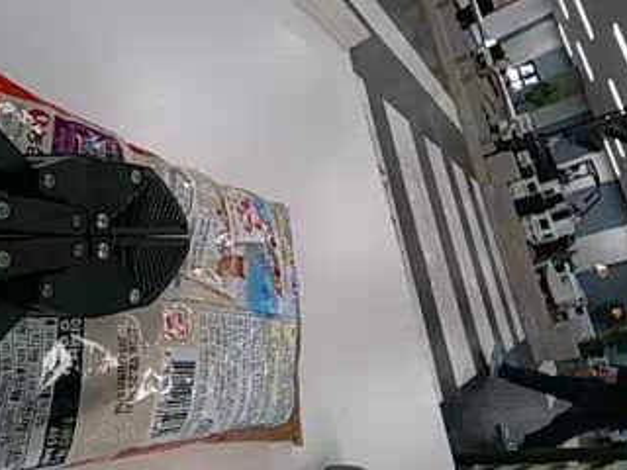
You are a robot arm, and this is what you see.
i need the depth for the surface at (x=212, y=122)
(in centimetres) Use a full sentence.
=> The distance from the camera to the surface at (x=212, y=122) is 35.2 centimetres.
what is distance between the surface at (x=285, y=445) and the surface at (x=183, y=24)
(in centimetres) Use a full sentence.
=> As the crow flies, the surface at (x=285, y=445) to the surface at (x=183, y=24) is 34.5 centimetres.
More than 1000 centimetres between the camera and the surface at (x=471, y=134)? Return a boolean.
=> false
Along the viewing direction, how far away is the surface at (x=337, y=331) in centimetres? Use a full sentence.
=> The surface at (x=337, y=331) is at a depth of 40.1 centimetres.
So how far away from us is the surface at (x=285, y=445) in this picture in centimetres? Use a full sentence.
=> The camera sees the surface at (x=285, y=445) at a depth of 30.0 centimetres.
